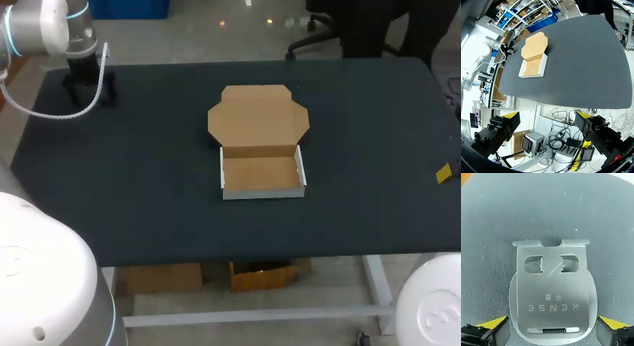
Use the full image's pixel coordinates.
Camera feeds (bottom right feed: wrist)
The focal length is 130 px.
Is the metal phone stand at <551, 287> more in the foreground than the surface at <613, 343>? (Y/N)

N

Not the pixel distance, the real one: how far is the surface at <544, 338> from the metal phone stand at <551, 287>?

5 cm

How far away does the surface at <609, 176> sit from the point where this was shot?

15 cm

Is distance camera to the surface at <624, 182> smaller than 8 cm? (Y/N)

N

